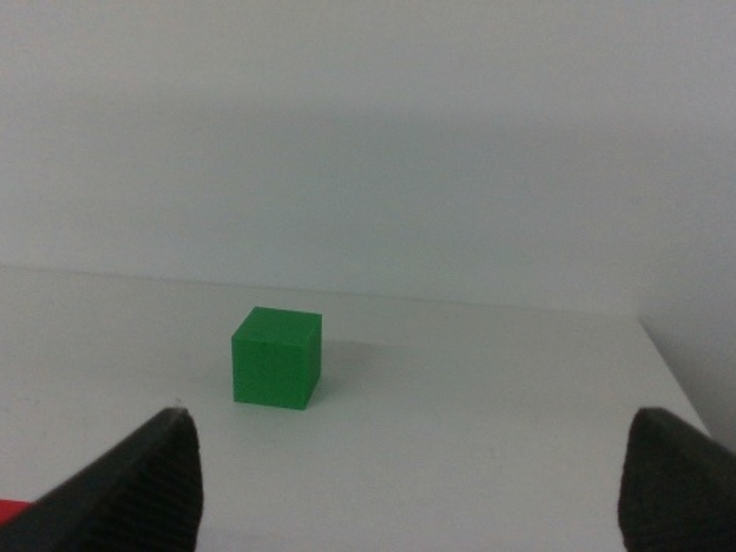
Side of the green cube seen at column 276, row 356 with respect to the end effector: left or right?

Pretty sure it's left.

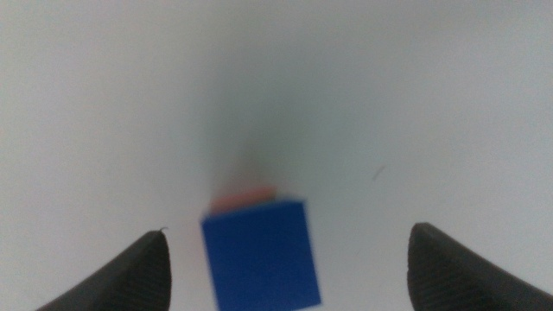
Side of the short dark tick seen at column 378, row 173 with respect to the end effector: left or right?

Pretty sure it's right.

